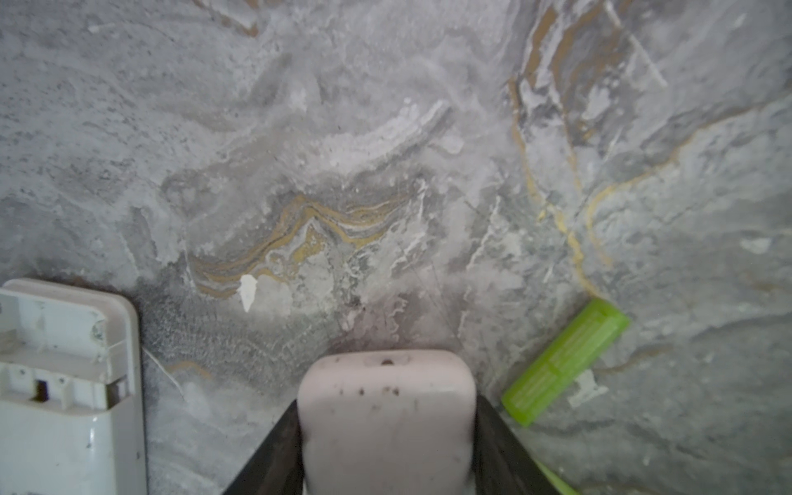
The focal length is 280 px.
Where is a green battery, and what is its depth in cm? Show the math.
Location: (600, 322)
Opposite edges: (510, 415), (615, 307)
Size in pixels = √((615 - 510)² + (415 - 307)²) = 151 px
True size ≈ 4.2 cm
Depth = focal length · true size / size in pixels = 280 · 4.2 / 151 = 7.8 cm
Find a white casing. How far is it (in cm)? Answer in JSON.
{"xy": [72, 446], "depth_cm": 10.1}
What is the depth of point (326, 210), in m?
0.092
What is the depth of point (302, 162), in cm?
9.0
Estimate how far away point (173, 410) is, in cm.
11.2
